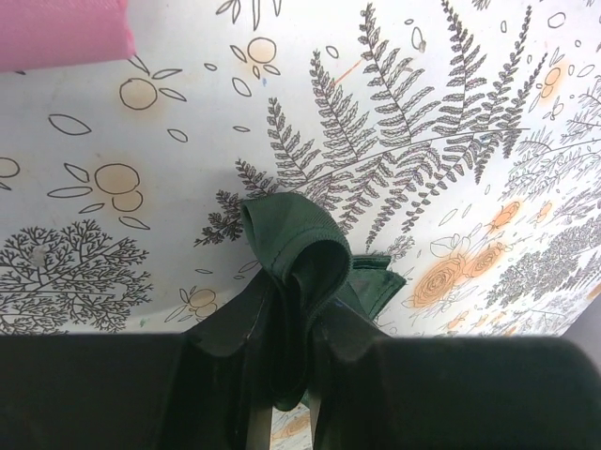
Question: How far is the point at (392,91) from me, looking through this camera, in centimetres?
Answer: Close to 12.5 centimetres.

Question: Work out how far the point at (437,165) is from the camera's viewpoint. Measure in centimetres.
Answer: Depth: 16.0 centimetres.

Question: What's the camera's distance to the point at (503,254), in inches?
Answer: 9.9 inches from the camera.

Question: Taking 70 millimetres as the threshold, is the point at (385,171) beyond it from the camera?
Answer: Yep

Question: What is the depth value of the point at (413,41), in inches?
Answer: Looks like 4.6 inches.

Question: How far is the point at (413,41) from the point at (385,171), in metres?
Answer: 0.048 metres or so.

